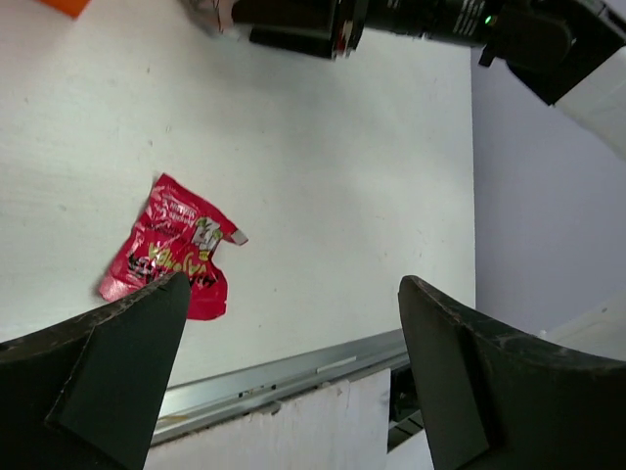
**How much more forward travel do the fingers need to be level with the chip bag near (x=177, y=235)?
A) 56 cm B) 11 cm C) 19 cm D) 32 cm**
B)

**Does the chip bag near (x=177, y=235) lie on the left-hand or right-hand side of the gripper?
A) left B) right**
A)

